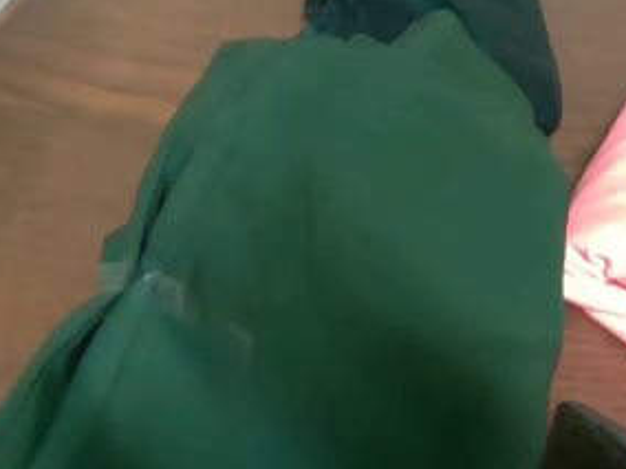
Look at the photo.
What's the depth of the point at column 400, row 274 in this frame, in cm? Leave out the unit.
23.6

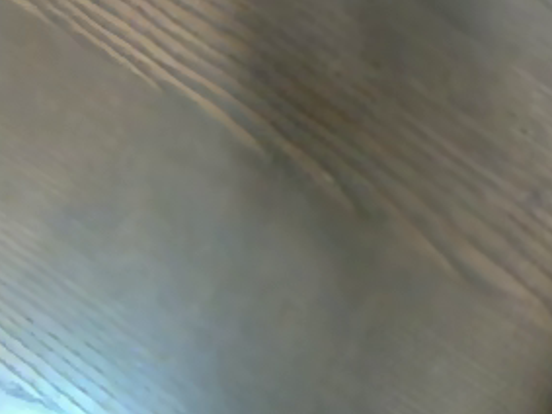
What's the depth of the point at column 322, row 149 in this frame, in cm? Leave out the unit.
38.7

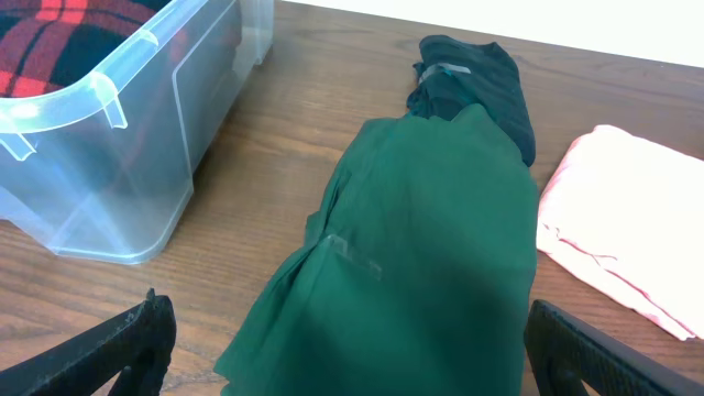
What's the depth of the point at column 97, row 226 in this frame, in cm? Leave out the unit.
20.0

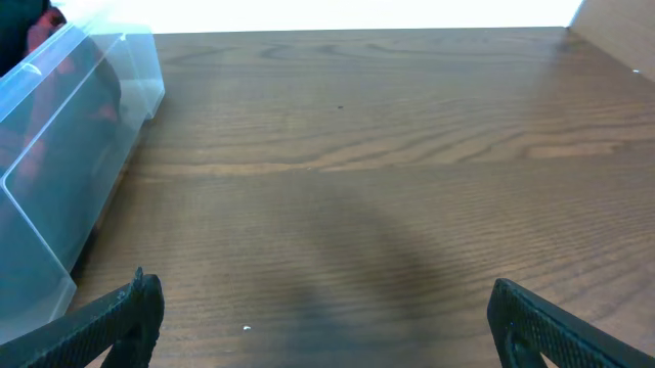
What's the depth of the point at column 216, row 83 in this frame, in cm? Leave out the unit.
42.9

